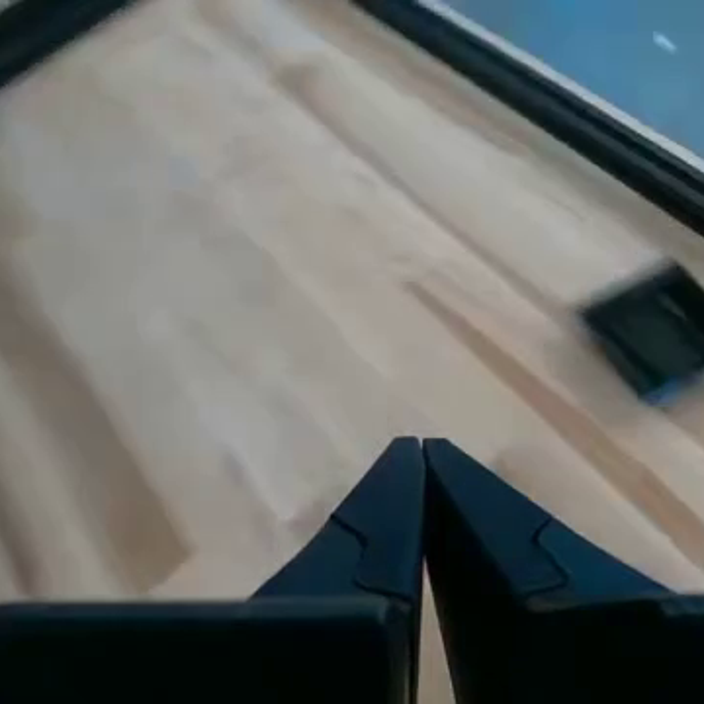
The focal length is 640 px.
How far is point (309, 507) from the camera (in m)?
0.323
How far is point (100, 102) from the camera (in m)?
0.505
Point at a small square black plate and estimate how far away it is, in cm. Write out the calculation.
Location: (665, 333)
Edge pixels: (633, 283), (698, 376)
Apparent size = √((698 − 633)² + (376 − 283)²) = 113 px
Actual size ≈ 5.8 cm
Distance from the camera = focal length × actual size / apparent size = 640 × 5.8 / 113 = 32.8 cm
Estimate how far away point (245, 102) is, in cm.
47.1
